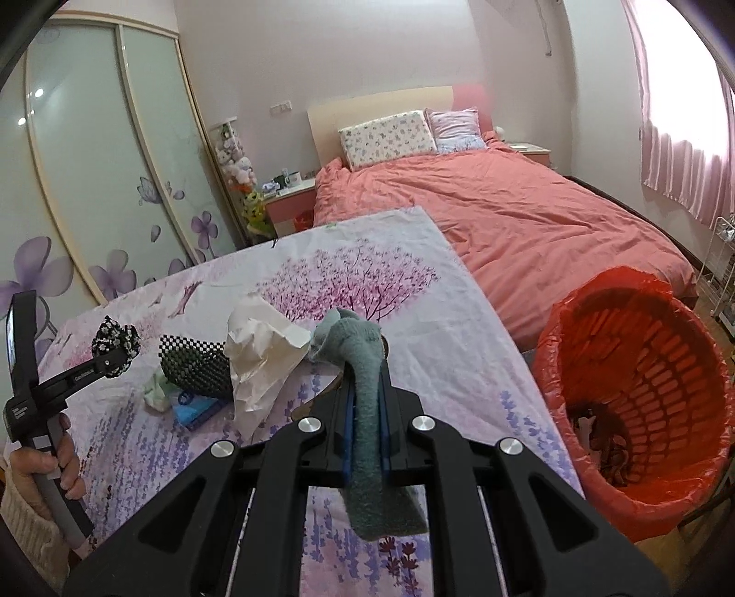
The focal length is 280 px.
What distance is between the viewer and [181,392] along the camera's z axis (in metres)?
0.226

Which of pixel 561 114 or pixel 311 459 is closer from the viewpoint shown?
pixel 311 459

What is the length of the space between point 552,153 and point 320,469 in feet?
10.709

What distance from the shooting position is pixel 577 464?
0.134 metres

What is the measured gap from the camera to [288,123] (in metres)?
1.898

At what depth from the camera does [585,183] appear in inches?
84.26

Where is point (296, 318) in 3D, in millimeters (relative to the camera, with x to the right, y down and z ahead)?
(-80, 21, 314)

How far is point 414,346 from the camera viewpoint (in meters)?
0.246

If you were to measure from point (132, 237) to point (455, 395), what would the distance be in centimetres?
158.1

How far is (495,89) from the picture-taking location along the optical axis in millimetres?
1807

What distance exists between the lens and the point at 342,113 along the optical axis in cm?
183.8

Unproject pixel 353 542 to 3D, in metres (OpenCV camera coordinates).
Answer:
(-0.008, 0.151, 0.128)

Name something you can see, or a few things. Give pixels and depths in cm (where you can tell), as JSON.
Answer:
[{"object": "flowered wardrobe", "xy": [92, 184]}, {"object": "salmon cover", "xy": [528, 221], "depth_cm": 90.3}, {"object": "pink tree-print cloth", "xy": [359, 280], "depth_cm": 34.4}, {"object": "red-lined trash basket", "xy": [643, 413]}, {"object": "crumpled white paper", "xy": [262, 354], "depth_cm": 20.5}, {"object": "grey-green sock", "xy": [363, 391], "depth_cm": 9.6}]

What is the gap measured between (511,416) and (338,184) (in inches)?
63.59

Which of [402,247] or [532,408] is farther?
[402,247]

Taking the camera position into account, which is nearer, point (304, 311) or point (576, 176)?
point (304, 311)

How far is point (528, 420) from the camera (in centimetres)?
16.3

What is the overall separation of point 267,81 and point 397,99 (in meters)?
1.053
